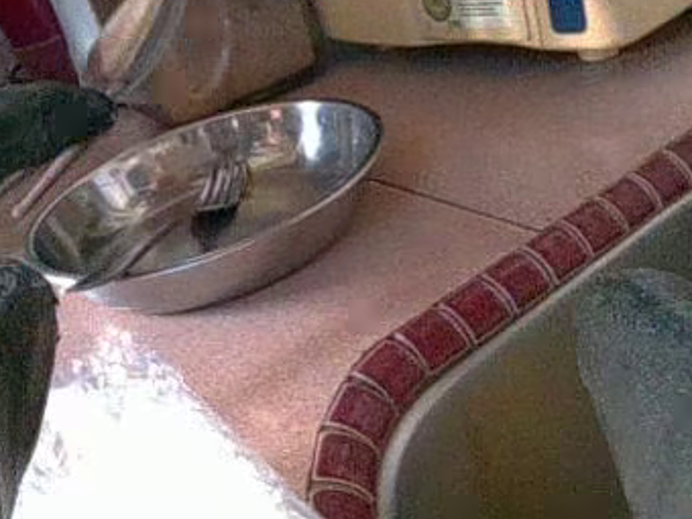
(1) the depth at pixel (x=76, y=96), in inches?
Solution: Its depth is about 12 in.
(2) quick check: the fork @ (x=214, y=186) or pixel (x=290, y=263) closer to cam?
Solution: Pixel (x=290, y=263) is closer.
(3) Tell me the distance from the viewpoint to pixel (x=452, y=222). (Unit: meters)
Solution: Close to 0.32 m.
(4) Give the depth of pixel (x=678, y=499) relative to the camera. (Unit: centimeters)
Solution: Estimated at 8 cm.
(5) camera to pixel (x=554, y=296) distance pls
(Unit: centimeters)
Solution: Close to 29 cm.
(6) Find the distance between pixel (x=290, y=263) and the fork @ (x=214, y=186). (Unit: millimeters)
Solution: They're about 96 mm apart.
